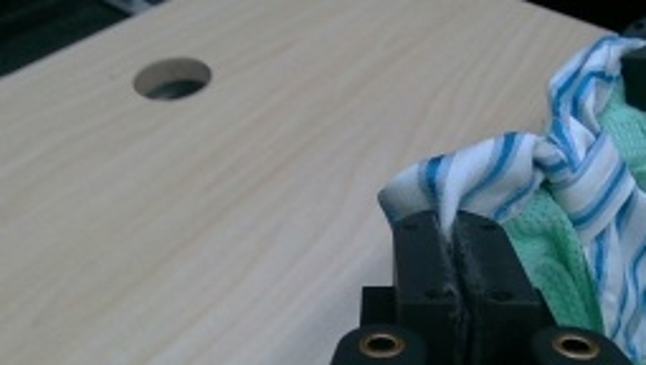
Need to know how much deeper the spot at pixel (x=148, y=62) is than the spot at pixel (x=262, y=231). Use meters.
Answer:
About 0.111 metres.
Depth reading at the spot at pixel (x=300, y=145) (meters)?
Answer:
About 0.324 metres.
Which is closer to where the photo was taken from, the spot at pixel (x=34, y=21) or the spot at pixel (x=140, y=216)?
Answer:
The spot at pixel (x=140, y=216).
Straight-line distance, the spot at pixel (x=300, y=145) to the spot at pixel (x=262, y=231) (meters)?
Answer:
About 0.067 metres.
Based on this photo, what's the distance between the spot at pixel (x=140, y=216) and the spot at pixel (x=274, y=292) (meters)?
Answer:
About 0.085 metres.
